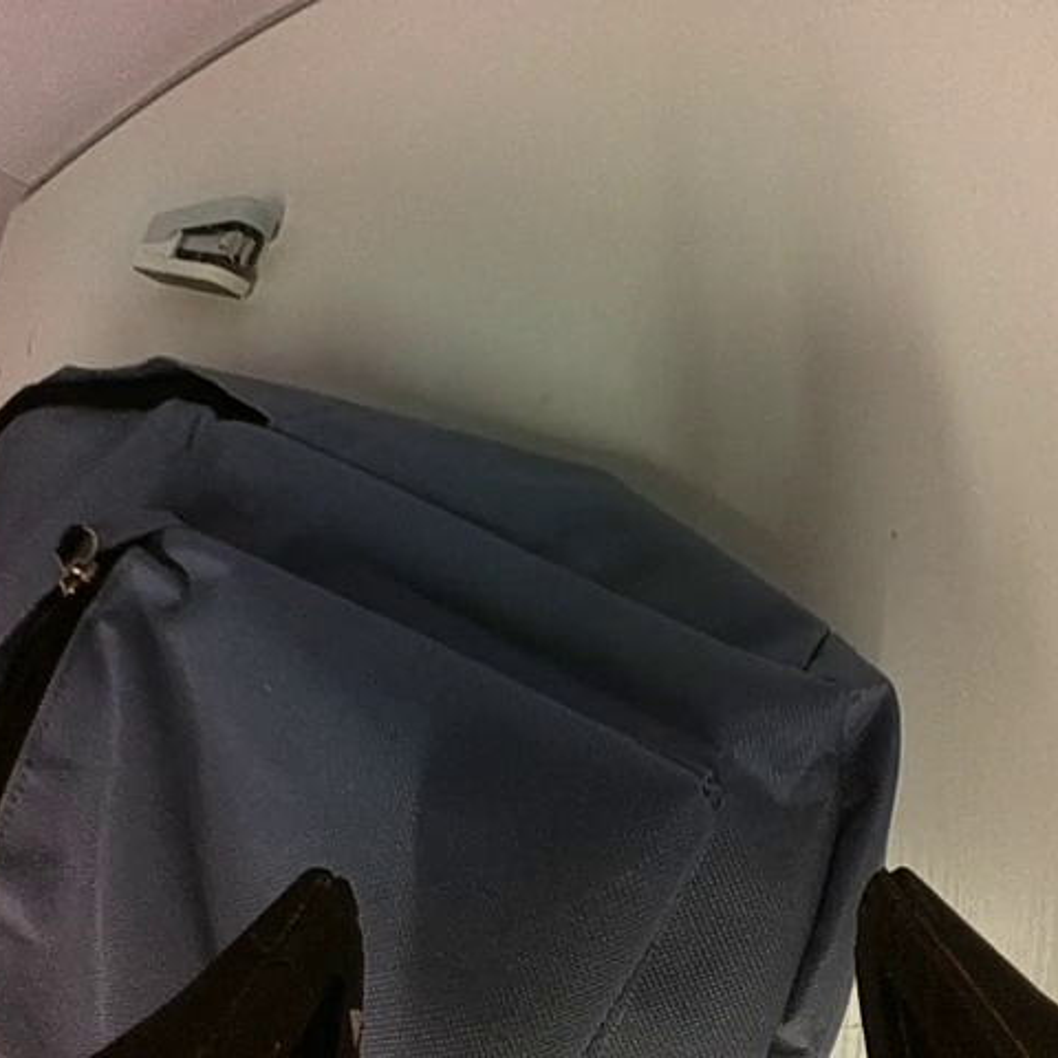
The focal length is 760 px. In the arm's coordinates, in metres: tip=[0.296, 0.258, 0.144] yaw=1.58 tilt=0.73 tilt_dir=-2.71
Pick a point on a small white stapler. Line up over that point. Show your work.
Small white stapler: at (203, 247)
Spot straight below the gripper: (795, 773)
Offset right in the image ≈ -0.291 m
Offset up in the image ≈ 0.253 m
Image right, in the arm's axes = (cos(yaw), sin(yaw)) = (cos(1.58), sin(1.58)) = (-0.009, 1.000)
Image up, in the arm's axes = (-sin(yaw), cos(yaw)) = (-1.000, -0.009)
Move = offset right · image right + offset up · image up = -0.291 · (-0.009, 1.000) + 0.253 · (-1.000, -0.009) = (-0.250, -0.293) m
Target = tip + move = (0.296, 0.258) + (-0.250, -0.293) = (0.046, -0.035) m
Distance to move = √((-0.250)² + (-0.293)²) = 0.385 m
Already lined up (within 0.02 m)? 0.385 ≥ 0.02, so no
